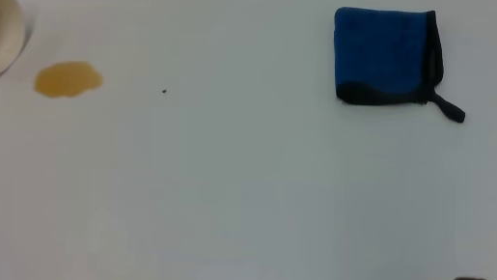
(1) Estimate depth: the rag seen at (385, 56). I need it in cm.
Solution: 59.8 centimetres.
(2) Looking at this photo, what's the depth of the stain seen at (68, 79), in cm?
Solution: Its depth is about 59.5 centimetres.
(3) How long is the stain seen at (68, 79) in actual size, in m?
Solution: That's around 0.066 metres.
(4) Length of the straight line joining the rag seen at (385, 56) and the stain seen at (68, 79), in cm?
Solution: About 32.1 centimetres apart.
